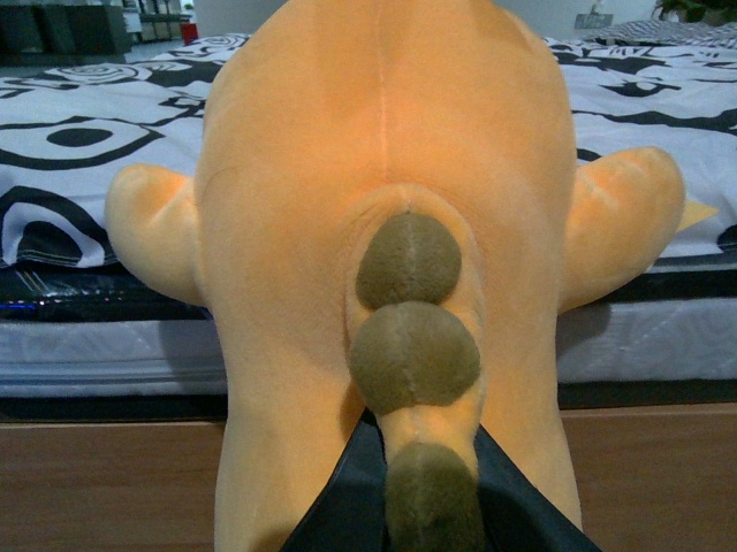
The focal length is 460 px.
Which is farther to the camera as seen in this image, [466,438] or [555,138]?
[555,138]

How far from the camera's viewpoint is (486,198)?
0.097 meters

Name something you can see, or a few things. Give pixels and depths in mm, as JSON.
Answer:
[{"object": "orange-yellow plush toy", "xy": [380, 173], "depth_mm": 91}]

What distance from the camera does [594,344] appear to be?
19.8cm

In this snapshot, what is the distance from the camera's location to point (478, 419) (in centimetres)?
7.1

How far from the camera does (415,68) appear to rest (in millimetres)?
100

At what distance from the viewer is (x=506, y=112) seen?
0.104 meters

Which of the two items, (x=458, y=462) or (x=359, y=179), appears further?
(x=359, y=179)

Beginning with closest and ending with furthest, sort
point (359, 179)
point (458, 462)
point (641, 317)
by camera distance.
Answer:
1. point (458, 462)
2. point (359, 179)
3. point (641, 317)

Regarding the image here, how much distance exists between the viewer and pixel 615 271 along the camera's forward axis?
0.135m

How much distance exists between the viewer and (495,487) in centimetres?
6.6

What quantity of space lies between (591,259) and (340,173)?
0.257ft

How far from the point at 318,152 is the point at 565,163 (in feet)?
0.211

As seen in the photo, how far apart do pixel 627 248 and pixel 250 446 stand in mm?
116

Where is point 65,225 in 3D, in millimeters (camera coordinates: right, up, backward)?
(-124, 23, -185)

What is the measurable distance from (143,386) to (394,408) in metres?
0.178

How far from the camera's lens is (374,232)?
0.084 meters

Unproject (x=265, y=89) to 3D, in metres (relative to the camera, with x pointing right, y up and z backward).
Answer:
(-0.024, 0.044, -0.104)
